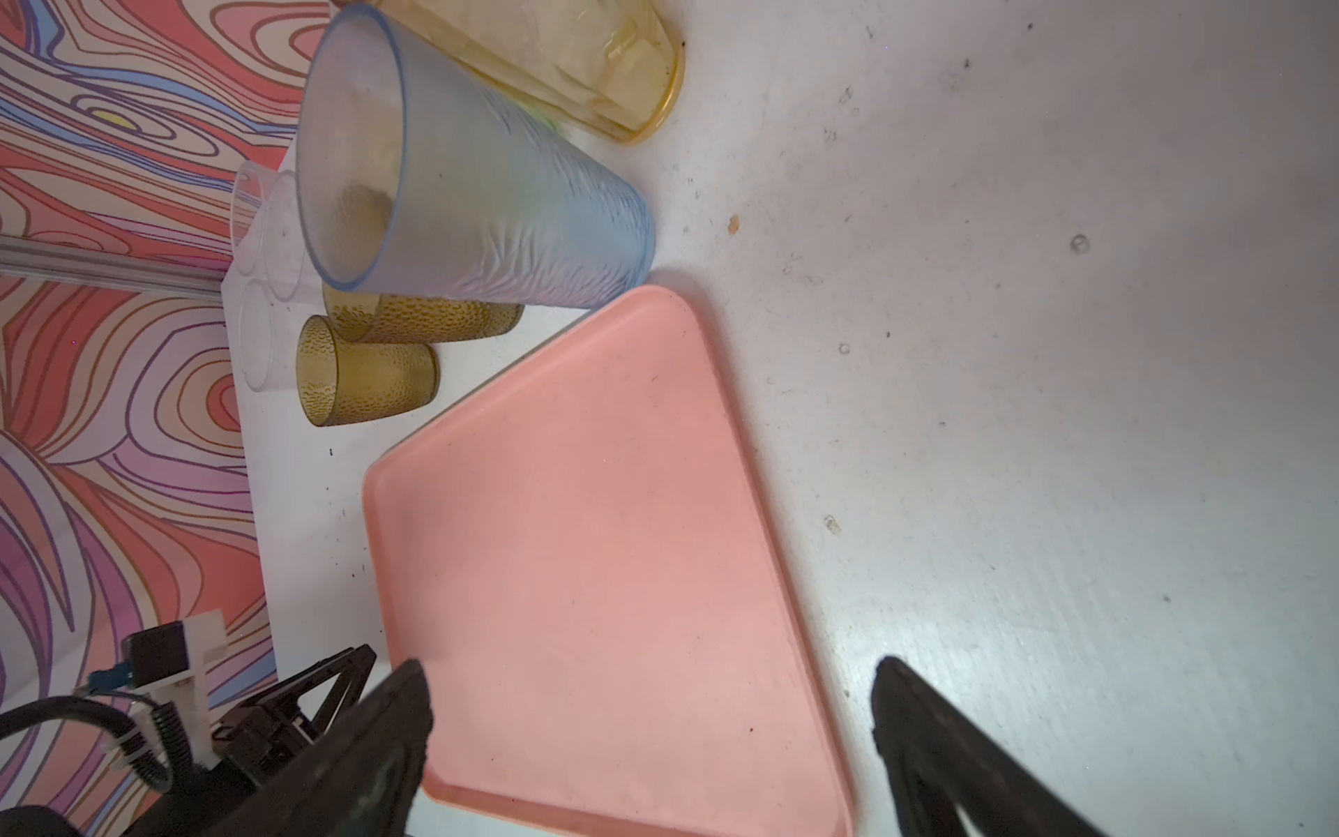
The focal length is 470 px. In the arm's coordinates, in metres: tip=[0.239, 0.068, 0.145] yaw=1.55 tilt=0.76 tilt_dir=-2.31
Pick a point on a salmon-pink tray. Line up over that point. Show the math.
Salmon-pink tray: pixel (588, 605)
Going straight down, the gripper lands at: (828, 544)
Error right in the picture ≈ -0.144 m
Error up in the picture ≈ -0.058 m
Picture right, in the arm's axes = (cos(yaw), sin(yaw)) = (cos(1.55), sin(1.55)) = (0.021, 1.000)
Picture up, in the arm's axes = (-sin(yaw), cos(yaw)) = (-1.000, 0.021)
Move = error right · picture right + error up · picture up = -0.144 · (0.021, 1.000) + (-0.058) · (-1.000, 0.021) = (0.055, -0.145) m
New position = tip + move = (0.239, 0.068) + (0.055, -0.145) = (0.294, -0.077) m
Distance to move = √(0.055² + (-0.145)²) = 0.155 m
Lined up already (within 0.02 m)? 0.155 ≥ 0.02, so no
